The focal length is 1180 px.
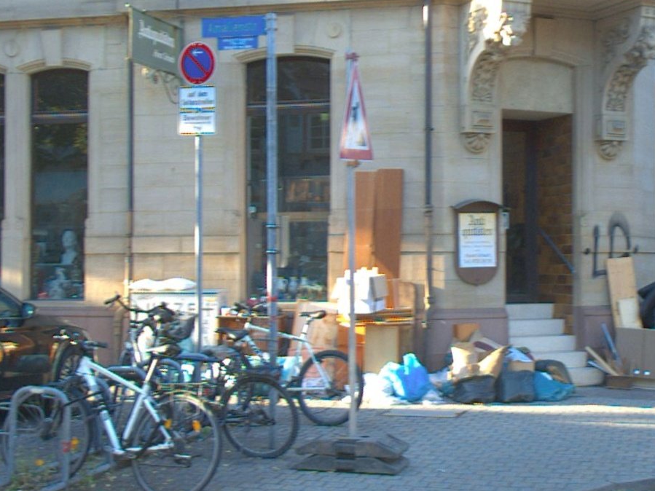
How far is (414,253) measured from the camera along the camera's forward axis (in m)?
14.0

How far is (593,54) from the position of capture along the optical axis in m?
14.6

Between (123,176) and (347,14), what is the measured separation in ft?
11.6

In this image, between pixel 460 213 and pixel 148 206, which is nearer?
pixel 460 213

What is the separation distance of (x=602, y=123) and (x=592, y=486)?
24.1 ft

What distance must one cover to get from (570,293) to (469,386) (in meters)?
2.82

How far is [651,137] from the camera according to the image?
15.6 meters

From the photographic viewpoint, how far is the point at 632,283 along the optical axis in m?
14.7

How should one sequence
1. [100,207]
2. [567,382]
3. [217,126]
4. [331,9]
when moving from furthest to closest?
1. [100,207]
2. [331,9]
3. [567,382]
4. [217,126]

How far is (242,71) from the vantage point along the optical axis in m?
14.8

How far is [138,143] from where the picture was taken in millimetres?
15110

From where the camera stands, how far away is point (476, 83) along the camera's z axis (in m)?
13.8

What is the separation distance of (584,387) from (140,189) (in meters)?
6.01

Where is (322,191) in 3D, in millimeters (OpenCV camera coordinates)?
(-54, -622, 14513)

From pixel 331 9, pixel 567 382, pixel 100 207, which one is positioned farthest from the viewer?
pixel 100 207

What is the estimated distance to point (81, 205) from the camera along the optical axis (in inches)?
670

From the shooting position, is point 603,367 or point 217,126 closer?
point 217,126

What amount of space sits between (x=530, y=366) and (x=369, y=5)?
14.8 ft

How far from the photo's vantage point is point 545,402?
12.5m

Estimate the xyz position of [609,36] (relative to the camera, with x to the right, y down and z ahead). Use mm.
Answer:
(3508, -2484, 14382)

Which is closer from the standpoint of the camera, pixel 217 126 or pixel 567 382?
pixel 217 126

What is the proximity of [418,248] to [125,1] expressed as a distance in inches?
188

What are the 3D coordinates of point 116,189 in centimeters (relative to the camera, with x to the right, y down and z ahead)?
(-267, -68, 1536)
